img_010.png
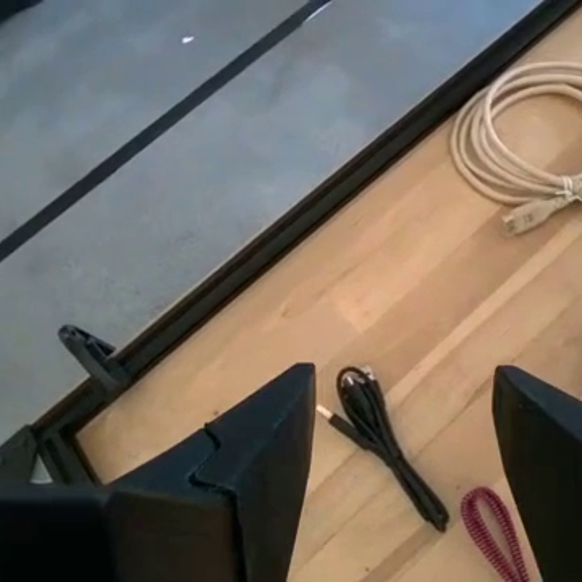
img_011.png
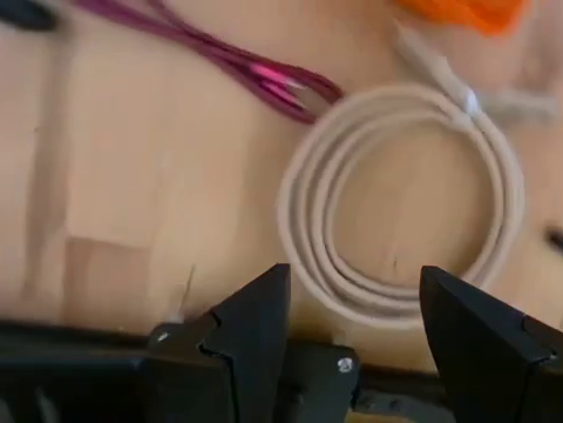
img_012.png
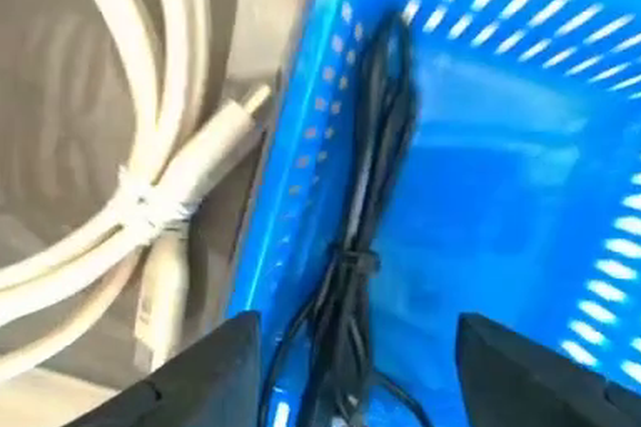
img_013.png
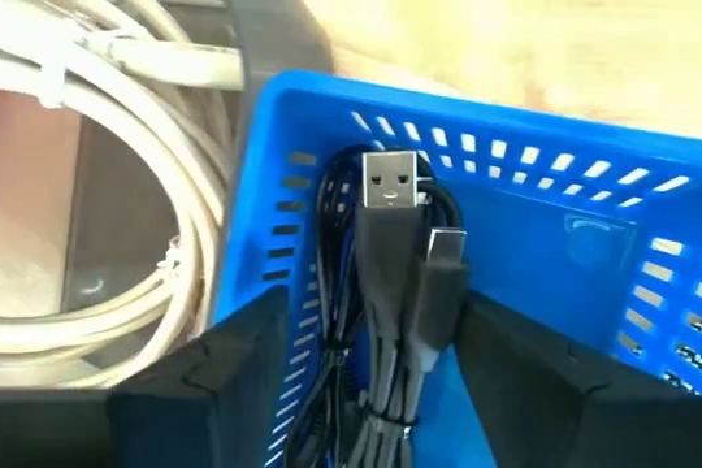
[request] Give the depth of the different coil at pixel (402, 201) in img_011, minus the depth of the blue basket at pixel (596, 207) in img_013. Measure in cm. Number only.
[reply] 11.1
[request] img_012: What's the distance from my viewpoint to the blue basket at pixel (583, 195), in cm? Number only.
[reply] 17.3
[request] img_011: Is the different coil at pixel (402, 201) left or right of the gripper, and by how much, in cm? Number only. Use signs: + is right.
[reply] 4.1
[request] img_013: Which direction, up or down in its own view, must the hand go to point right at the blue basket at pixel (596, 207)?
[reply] up
